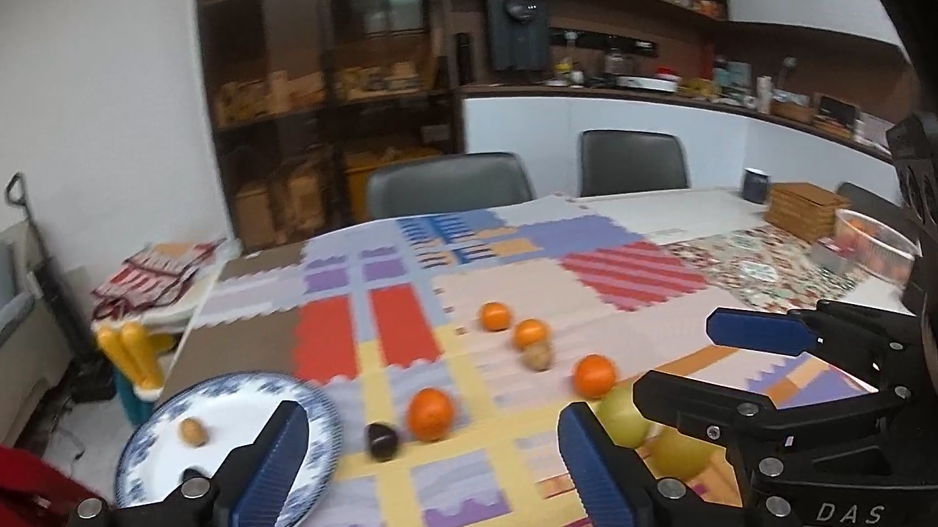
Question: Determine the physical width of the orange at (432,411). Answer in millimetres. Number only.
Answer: 36

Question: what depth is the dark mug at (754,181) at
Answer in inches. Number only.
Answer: 31.7

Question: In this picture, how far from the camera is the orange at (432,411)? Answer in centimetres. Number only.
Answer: 30.0

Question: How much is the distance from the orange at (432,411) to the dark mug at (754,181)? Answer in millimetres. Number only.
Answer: 1084

